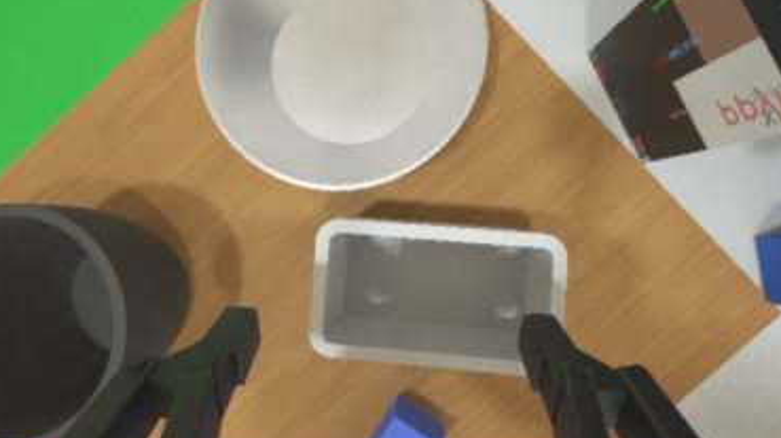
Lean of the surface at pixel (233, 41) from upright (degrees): 39 deg
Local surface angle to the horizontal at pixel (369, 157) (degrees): 49 deg
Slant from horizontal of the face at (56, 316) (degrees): 67 deg
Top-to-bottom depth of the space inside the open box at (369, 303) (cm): 4.5 cm
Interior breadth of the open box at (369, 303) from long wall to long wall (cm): 4.5 cm
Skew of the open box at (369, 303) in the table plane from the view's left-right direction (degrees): 4 deg
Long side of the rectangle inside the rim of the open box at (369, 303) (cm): 8.9 cm
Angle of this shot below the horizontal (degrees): 85 deg
